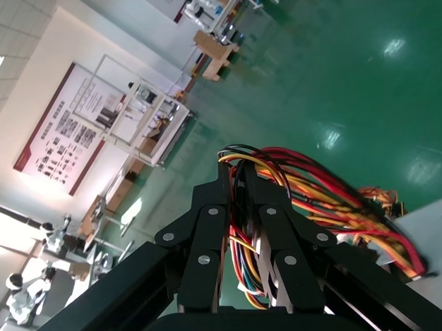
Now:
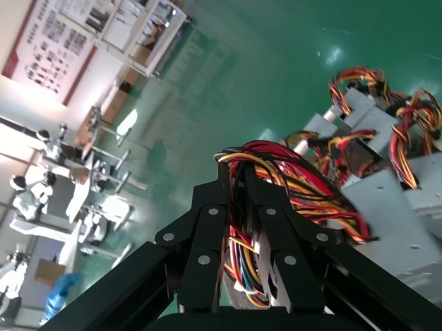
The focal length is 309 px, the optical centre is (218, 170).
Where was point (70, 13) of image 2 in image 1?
[82, 112]
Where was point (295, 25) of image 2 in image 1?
[292, 118]
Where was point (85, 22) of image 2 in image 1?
[96, 120]
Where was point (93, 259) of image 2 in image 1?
out of view
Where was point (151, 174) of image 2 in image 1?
hidden
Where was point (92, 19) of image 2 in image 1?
[102, 117]
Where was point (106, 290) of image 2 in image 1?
on the gripper
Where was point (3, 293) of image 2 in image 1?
out of view
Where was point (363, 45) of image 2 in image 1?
[360, 137]
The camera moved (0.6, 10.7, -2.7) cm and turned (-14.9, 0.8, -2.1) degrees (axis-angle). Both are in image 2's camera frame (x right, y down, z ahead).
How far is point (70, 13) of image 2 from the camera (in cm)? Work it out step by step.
Same point in image 1: (82, 112)
Lens distortion: small
With the camera's turn undone = (82, 112) rotated by (14.9, -0.8, 2.1) degrees = (68, 16)
Disparity in y = 16 - 13 = 3 px, too small to triangulate
Depth ≈ 618.9 cm
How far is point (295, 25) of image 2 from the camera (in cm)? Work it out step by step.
Same point in image 1: (292, 118)
Lens distortion: small
With the camera's turn undone = (292, 118) rotated by (14.9, -0.8, 2.1) degrees = (297, 33)
Disparity in y = 33 - 25 = 8 px, too small to triangulate
Depth ≈ 289.3 cm
